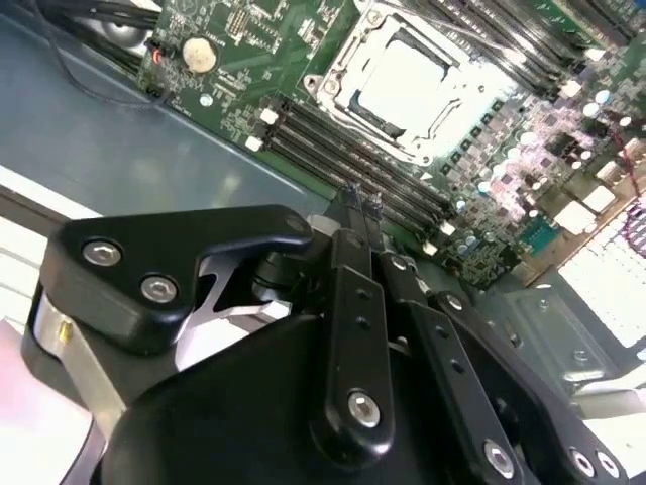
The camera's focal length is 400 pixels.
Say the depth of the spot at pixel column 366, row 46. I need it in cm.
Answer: I'd say 23.8 centimetres.
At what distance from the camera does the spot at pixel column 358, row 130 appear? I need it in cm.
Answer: It's 26.5 centimetres away.
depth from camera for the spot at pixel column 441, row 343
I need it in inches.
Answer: The camera is 3.4 inches from the spot at pixel column 441, row 343.
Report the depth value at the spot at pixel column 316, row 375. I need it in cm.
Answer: Roughly 7.1 centimetres from the viewpoint.
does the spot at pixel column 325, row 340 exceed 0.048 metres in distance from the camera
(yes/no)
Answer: Yes
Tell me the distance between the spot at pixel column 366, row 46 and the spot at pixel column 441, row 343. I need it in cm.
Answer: Best guess: 20.4 centimetres.
